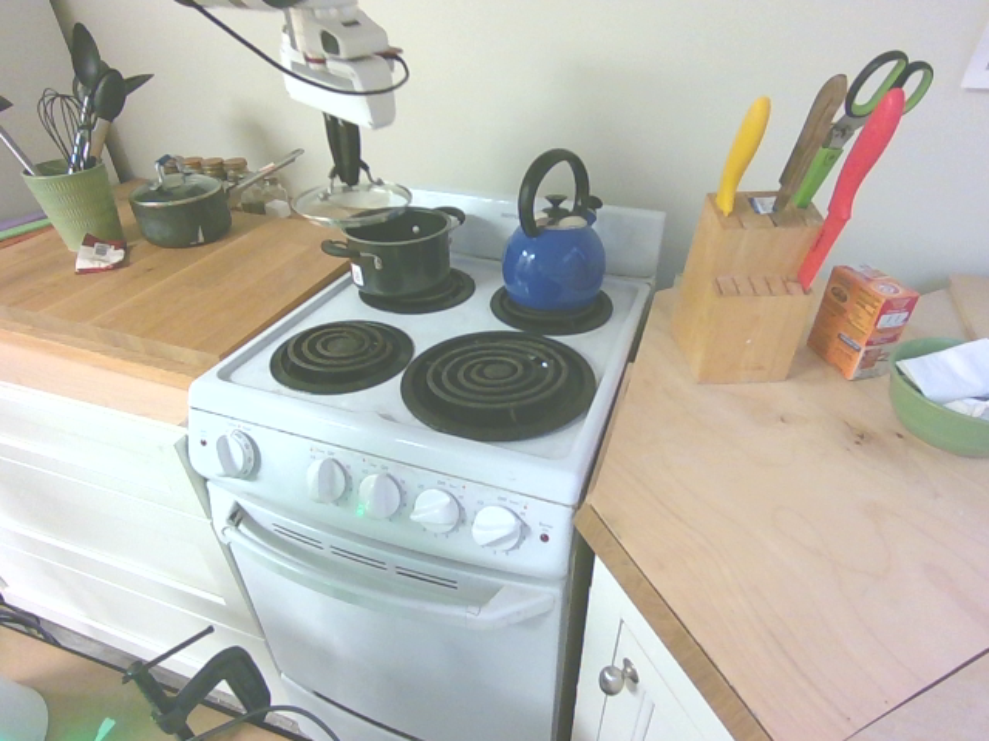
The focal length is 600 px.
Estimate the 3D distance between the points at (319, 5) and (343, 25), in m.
0.03
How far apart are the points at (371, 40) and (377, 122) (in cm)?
8.5
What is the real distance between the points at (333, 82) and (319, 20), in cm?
7.1
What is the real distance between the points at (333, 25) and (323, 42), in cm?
2.1
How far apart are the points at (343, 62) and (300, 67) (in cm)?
12.5
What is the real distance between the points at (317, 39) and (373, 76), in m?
0.07
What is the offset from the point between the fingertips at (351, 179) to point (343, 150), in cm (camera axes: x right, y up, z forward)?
0.0, 2.5, -4.4
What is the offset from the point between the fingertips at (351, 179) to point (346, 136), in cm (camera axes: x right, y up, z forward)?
0.8, 3.8, -5.7
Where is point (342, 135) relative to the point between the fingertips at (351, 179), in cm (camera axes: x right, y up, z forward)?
0.2, 3.9, -5.8
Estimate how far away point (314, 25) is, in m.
0.66
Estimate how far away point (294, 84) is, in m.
0.78
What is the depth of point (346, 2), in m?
0.67
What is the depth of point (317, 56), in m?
0.70
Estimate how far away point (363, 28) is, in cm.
66.8
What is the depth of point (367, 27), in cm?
67.2
